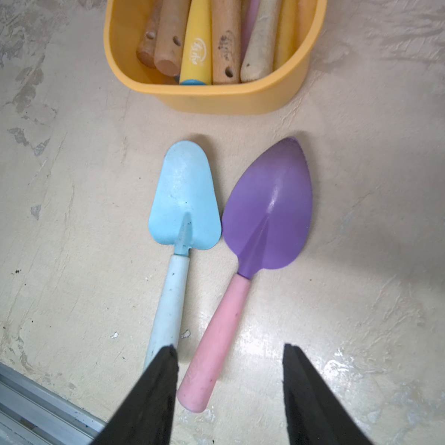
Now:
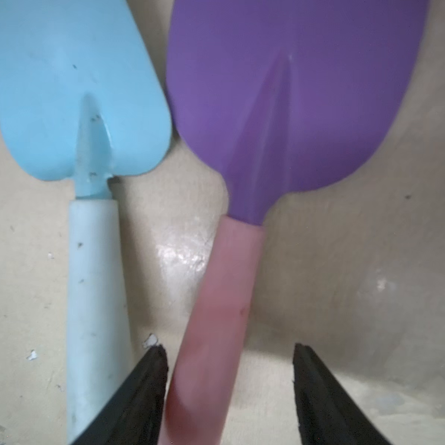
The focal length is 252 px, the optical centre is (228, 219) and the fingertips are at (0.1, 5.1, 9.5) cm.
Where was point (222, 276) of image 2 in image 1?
[230, 297]
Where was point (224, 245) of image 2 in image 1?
[233, 285]
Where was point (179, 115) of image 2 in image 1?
[224, 229]
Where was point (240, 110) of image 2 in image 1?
[248, 232]
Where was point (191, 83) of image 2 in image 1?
[231, 219]
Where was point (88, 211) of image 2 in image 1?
[180, 260]
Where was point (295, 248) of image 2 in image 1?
[264, 294]
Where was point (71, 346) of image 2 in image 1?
[159, 318]
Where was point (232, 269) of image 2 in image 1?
[234, 295]
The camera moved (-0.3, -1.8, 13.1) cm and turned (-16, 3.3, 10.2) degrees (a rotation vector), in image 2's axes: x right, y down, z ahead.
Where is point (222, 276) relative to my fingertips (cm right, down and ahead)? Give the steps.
In image 1: (230, 297)
Lens distortion: small, but non-square pixels can throw off triangulation
Estimated depth ≈ 8.7 cm
Right of the camera ≈ -0.2 cm
Down from the camera ≈ 1.8 cm
Offset = (right, down, depth) - fingertips = (-0.2, 1.8, 8.7) - (0.1, 5.1, 9.5) = (-0.3, -3.3, -0.8) cm
Would the fingertips close on that exact spot? no
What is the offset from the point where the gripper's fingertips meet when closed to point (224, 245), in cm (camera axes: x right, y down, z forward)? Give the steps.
In image 1: (233, 285)
Lens distortion: small, but non-square pixels can throw off triangulation
Estimated depth ≈ 8.7 cm
Right of the camera = (x - centre x) * depth / focal length = (224 - 228) * 8.7 / 252 = -0.1 cm
Down from the camera = (y - centre y) * depth / focal length = (245 - 219) * 8.7 / 252 = 0.9 cm
Offset = (right, down, depth) - fingertips = (-0.1, 0.9, 8.7) - (0.1, 5.1, 9.5) = (-0.2, -4.2, -0.8) cm
Would the fingertips close on that exact spot? no
